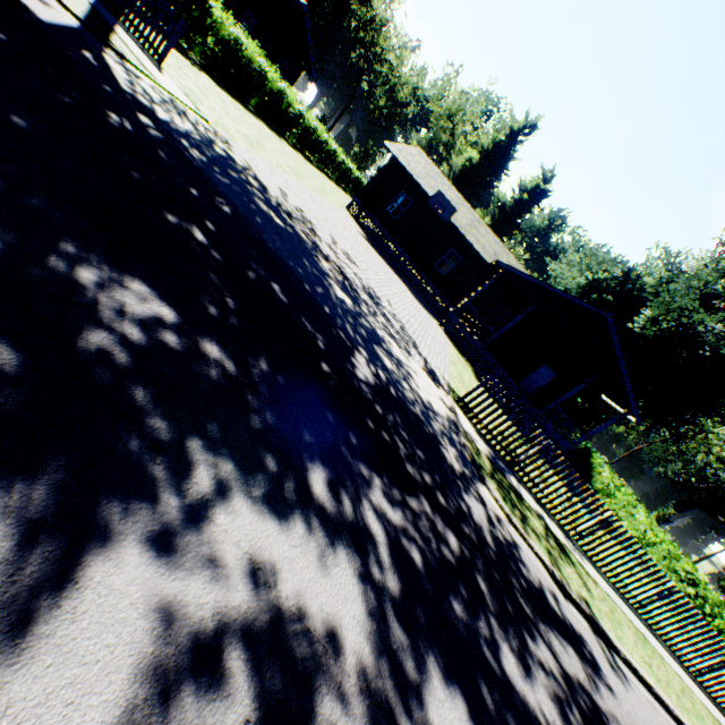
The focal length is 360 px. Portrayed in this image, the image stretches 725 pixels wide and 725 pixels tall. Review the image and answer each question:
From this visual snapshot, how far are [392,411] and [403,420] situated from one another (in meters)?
0.29

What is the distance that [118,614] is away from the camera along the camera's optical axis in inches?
64.8

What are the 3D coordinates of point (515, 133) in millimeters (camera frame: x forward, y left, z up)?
(50281, -21291, 31819)

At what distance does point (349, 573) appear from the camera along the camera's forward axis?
2873 millimetres

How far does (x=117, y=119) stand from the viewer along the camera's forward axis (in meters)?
5.30

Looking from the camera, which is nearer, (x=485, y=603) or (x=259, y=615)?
(x=259, y=615)

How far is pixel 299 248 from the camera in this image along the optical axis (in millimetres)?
8133

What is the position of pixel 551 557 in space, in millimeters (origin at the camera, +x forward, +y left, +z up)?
(6996, -3640, -3771)

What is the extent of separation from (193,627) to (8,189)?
11.3 ft

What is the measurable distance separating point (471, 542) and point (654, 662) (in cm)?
666

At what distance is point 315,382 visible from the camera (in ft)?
15.0

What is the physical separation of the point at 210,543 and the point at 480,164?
60.1m

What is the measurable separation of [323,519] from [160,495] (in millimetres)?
1364

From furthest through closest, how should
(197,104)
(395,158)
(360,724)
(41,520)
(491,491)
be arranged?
(395,158)
(197,104)
(491,491)
(360,724)
(41,520)

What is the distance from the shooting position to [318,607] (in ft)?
8.07

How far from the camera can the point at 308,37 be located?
26891 mm

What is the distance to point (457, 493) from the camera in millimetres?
5734

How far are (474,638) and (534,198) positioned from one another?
65.8 m

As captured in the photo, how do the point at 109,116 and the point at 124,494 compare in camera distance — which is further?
the point at 109,116

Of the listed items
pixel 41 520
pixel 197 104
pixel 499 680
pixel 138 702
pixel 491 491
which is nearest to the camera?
pixel 138 702

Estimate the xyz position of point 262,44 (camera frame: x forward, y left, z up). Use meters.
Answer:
(25.23, 6.98, 22.12)

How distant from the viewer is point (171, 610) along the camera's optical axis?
181 centimetres

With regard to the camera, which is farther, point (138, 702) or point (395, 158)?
point (395, 158)
